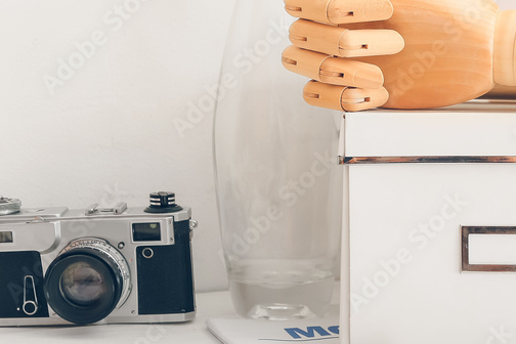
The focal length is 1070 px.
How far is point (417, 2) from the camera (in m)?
0.617
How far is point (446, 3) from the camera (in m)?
0.617
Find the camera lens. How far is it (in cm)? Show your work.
Position in the image: (87, 281)
Edges: (57, 313), (116, 249)
Apparent span = √((116 - 57)² + (313 - 249)²) = 87 px
True span ≈ 5.5 cm
Depth = focal length · true span / apparent span = 1070 · 5.5 / 87 = 67.6 cm
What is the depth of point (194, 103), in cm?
81.7
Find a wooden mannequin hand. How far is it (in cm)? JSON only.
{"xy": [469, 44], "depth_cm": 61.3}
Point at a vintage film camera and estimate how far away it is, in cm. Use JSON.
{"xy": [81, 263], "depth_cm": 68.0}
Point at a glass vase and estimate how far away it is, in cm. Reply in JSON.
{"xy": [274, 114], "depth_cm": 71.4}
